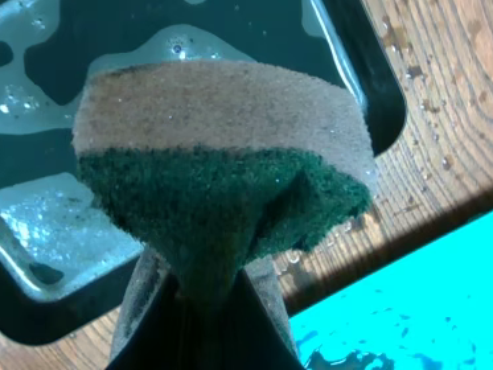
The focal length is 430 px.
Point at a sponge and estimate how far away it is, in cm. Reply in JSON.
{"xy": [227, 169], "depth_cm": 7.0}
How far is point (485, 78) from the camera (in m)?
0.292
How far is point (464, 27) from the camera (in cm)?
28.3
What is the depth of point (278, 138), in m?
0.072
